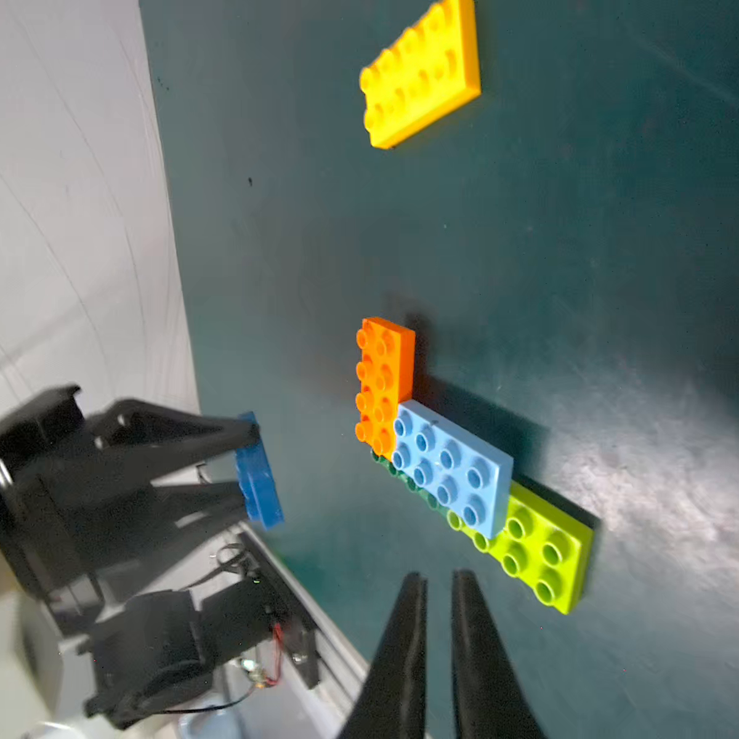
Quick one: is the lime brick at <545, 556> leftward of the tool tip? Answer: no
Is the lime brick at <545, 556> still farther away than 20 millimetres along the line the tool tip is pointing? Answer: yes
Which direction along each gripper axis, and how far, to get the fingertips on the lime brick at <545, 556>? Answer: right: 46 millimetres, down: 41 millimetres and forward: 47 millimetres
